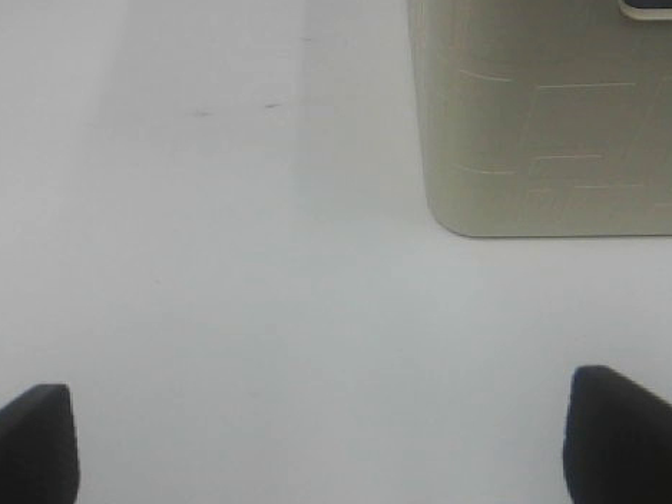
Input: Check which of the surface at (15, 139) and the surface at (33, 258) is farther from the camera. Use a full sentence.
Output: Between the surface at (15, 139) and the surface at (33, 258), the object deeper in the scene is the surface at (15, 139).
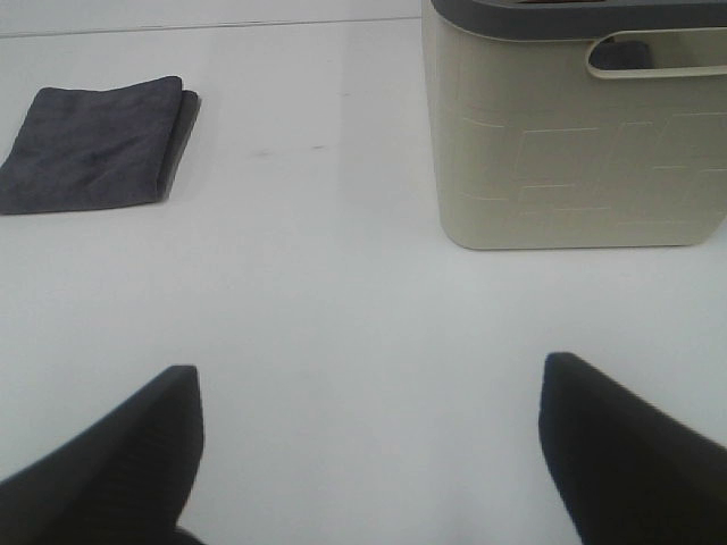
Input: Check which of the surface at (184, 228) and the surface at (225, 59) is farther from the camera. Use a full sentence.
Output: Between the surface at (184, 228) and the surface at (225, 59), the object deeper in the scene is the surface at (225, 59).
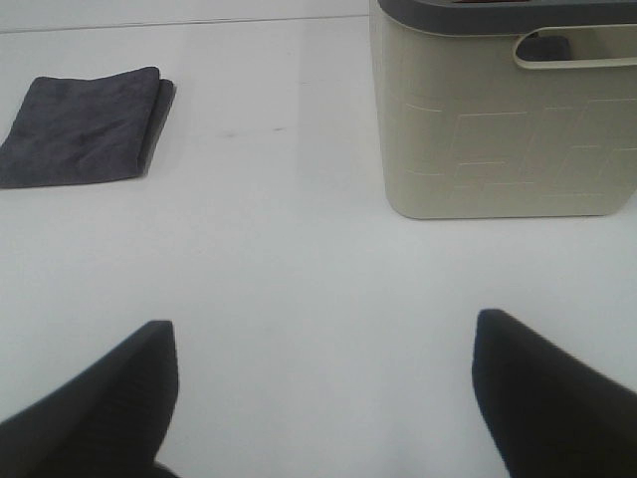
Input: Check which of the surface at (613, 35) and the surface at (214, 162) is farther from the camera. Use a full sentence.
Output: Between the surface at (613, 35) and the surface at (214, 162), the object deeper in the scene is the surface at (214, 162).
